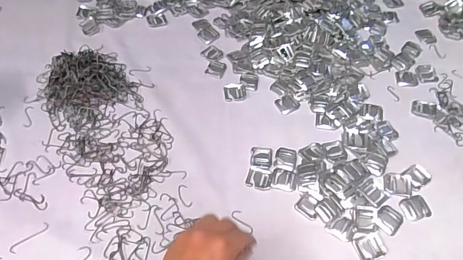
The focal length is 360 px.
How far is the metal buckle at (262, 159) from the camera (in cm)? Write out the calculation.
Edge pixels: (262, 147), (262, 169)
Physical size ≈ 3.1 cm
Apparent size = 169 - 147 = 22 px
Distance = focal length · physical size / apparent size = 360 · 3.1 / 22 = 50.7 cm
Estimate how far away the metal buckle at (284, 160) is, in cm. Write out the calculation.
Edge pixels: (286, 148), (286, 170)
Physical size ≈ 3.1 cm
Apparent size = 170 - 148 = 22 px
Distance = focal length · physical size / apparent size = 360 · 3.1 / 22 = 50.7 cm
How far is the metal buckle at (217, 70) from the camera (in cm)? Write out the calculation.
Edge pixels: (207, 65), (225, 71)
Physical size ≈ 3.1 cm
Apparent size = √((225 - 207)² + (71 - 65)²) = 19 px
Distance = focal length · physical size / apparent size = 360 · 3.1 / 19 = 58.7 cm
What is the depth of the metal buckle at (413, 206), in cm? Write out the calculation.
Edge pixels: (402, 212), (427, 204)
Physical size ≈ 3.5 cm
Apparent size = √((427 - 402)² + (212 - 204)²) = 26 px
Distance = focal length · physical size / apparent size = 360 · 3.5 / 26 = 48.5 cm
